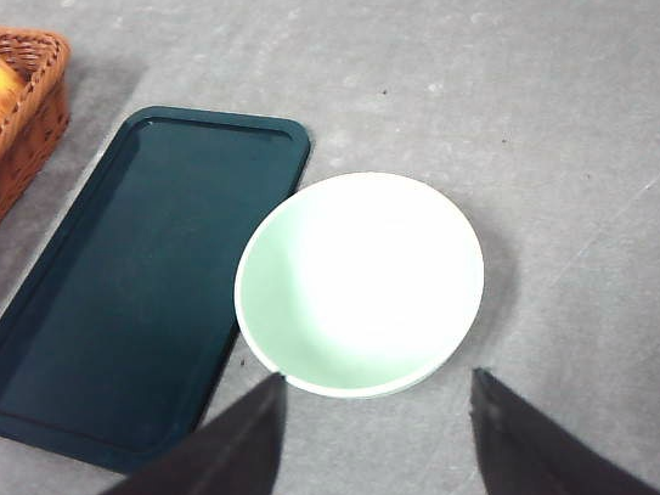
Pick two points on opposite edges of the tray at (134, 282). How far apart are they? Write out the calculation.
Physical size ≈ 26.5 cm
Opposite edges: (63, 454), (201, 111)
Apparent size = √((201 − 63)² + (454 − 111)²) = 370 px
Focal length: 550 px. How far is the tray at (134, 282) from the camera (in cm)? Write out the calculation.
Distance from the camera = focal length × physical size ÷ apparent size = 550 × 26.5 ÷ 370 = 39.4 cm
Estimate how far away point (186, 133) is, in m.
0.44
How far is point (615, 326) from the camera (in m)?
0.32
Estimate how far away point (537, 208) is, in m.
0.36
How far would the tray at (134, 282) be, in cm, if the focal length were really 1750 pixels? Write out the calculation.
Distance from the camera = focal length × physical size ÷ apparent size = 1750 × 26.5 ÷ 370 = 125.3 cm
